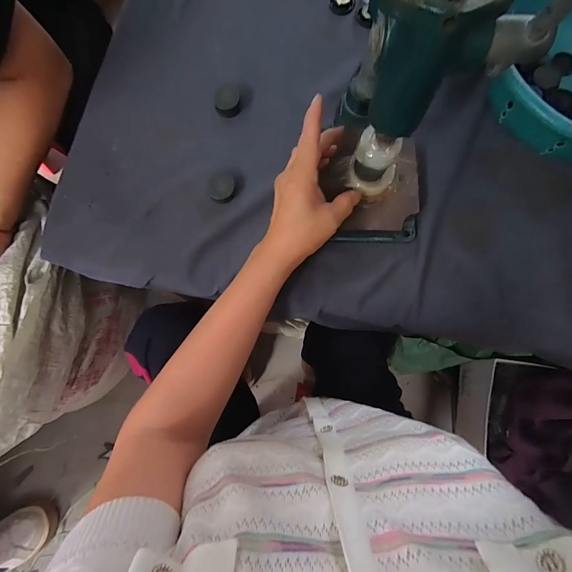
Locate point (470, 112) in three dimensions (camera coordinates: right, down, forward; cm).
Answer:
(23.4, -22.0, 40.0)

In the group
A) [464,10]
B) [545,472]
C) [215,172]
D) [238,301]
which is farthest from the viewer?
[545,472]

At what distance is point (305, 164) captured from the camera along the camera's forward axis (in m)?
0.290

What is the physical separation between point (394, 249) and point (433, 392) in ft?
2.031

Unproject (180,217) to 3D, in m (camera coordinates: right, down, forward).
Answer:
(-0.125, -0.081, 0.375)

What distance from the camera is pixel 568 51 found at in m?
0.421

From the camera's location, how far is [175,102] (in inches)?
16.25

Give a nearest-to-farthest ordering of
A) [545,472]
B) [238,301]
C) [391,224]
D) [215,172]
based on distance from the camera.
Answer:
[238,301], [391,224], [215,172], [545,472]

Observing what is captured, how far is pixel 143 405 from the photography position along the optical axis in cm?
28.6

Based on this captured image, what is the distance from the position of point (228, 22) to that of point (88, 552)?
0.598m

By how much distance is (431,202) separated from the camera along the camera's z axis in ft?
1.207

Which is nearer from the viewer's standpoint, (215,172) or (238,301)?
(238,301)

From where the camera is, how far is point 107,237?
0.369 meters

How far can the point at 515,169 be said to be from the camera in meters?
0.370

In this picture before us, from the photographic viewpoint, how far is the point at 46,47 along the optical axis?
1.299 ft

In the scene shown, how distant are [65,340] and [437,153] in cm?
57.0

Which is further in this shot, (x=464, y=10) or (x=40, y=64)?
(x=40, y=64)

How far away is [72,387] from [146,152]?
36.4cm

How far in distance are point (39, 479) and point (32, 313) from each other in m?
0.657

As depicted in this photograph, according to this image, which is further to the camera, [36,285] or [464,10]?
[36,285]

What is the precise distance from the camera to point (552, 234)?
0.353 metres

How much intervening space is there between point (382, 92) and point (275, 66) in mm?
265

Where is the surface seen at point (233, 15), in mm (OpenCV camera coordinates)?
(-76, -391, 456)
